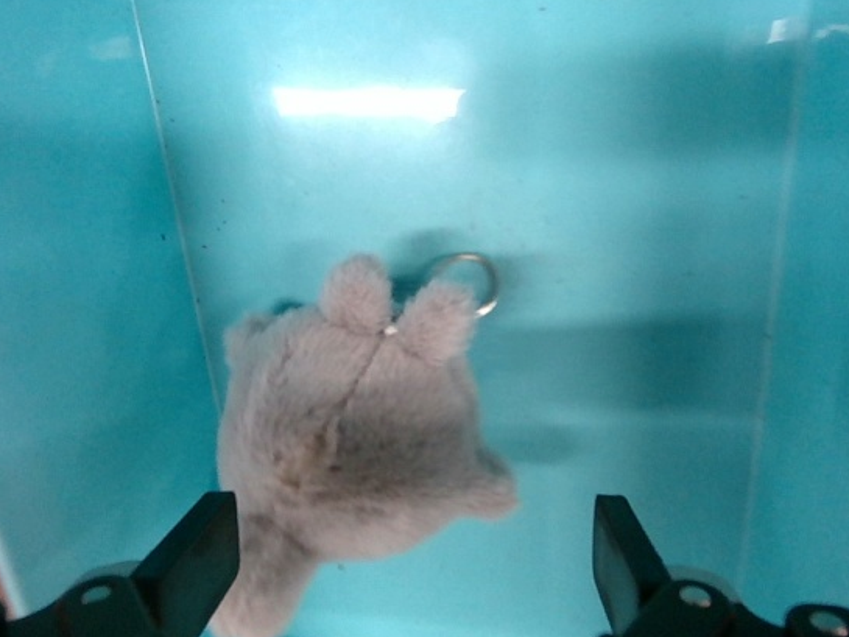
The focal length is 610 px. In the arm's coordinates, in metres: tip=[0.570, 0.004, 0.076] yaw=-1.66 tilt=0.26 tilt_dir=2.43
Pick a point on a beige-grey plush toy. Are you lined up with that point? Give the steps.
Beige-grey plush toy: at (354, 435)
Where the gripper would land: (422, 508)
Gap right in the image ≈ -0.019 m
Gap up in the image ≈ 0.022 m
Image right, in the arm's axes = (cos(yaw), sin(yaw)) = (cos(-1.66), sin(-1.66)) = (-0.089, -0.996)
Image up, in the arm's axes = (-sin(yaw), cos(yaw)) = (0.996, -0.089)
Move = gap right · image right + gap up · image up = -0.019 · (-0.089, -0.996) + 0.022 · (0.996, -0.089) = (0.024, 0.017) m
New position = tip + move = (0.570, 0.004) + (0.024, 0.017) = (0.594, 0.021) m
Distance to move = √(0.024² + 0.017²) = 0.029 m
Lined up (within 0.02 m)? 0.029 ≥ 0.02, so no
